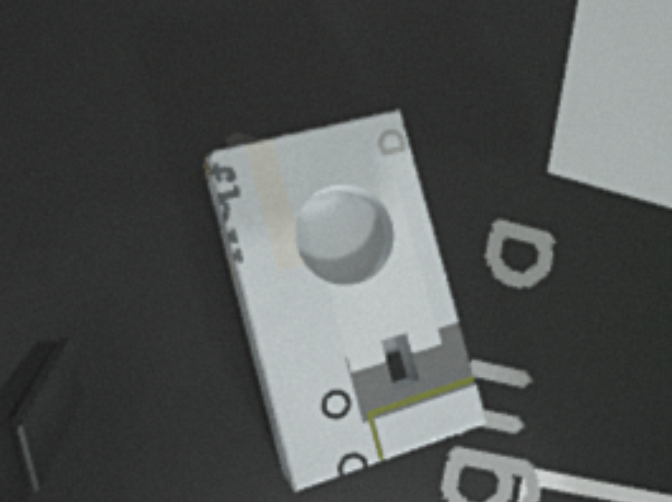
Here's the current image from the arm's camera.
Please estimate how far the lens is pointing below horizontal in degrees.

78 deg

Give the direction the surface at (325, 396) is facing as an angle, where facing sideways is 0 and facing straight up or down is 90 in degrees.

90 deg

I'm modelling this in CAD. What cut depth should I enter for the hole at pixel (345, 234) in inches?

0.3 in

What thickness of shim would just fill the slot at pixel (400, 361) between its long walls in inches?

0.2 in

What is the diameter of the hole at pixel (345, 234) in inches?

0.8 in

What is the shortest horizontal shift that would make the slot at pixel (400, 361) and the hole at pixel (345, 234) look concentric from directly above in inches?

1.1 in

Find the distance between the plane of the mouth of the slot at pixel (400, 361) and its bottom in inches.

0.3 in

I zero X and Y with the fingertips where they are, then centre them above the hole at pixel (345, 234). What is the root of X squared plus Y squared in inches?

0.9 in

